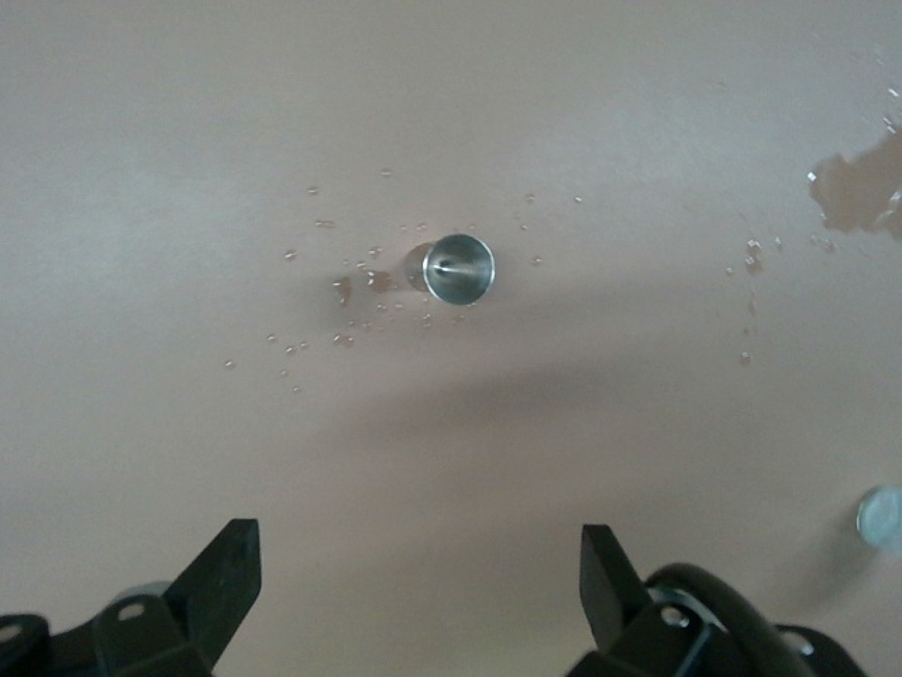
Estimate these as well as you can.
[INFO] the steel jigger at pixel (458, 268) axial distance ahead of gripper (cm): 20.8
[INFO] fingers-to-steel jigger at pixel (458, 268) vertical offset, tool frame (cm; count up as positive): 9.5
[INFO] the steel jigger at pixel (458, 268) lateral side vs the fingertips: right
